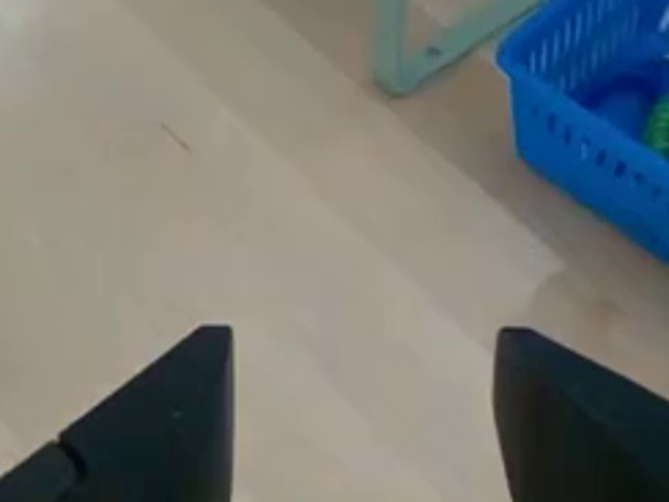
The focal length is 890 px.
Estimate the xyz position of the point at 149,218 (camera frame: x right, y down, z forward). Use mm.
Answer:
(-71, -13, 338)

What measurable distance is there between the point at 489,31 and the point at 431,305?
0.134 metres

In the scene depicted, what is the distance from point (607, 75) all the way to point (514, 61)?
0.242ft

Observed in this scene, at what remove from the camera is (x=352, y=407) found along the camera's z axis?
301mm

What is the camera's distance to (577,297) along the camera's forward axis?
322mm

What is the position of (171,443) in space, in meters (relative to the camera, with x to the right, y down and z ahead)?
(-0.013, 0.016, 0.073)

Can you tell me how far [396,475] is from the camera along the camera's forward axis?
0.953 feet

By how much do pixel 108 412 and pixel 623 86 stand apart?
1.060ft

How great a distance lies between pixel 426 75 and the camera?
370 millimetres

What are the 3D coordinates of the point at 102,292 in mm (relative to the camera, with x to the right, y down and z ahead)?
(-85, 15, 322)

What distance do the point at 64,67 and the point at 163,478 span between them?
0.338 meters

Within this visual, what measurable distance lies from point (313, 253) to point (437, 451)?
3.32 inches

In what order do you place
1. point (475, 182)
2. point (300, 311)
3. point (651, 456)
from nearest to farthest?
1. point (651, 456)
2. point (300, 311)
3. point (475, 182)

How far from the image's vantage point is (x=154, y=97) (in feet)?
1.205

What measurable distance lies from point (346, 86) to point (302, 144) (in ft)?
0.113

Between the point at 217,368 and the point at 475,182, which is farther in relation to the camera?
the point at 475,182

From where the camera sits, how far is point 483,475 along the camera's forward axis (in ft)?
0.952

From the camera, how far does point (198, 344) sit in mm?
97

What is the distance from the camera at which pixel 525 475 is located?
0.324 ft

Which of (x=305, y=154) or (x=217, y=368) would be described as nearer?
(x=217, y=368)

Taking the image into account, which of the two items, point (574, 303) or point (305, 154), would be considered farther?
point (305, 154)

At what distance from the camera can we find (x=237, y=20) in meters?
0.389

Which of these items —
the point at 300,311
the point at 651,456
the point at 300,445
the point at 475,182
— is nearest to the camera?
the point at 651,456
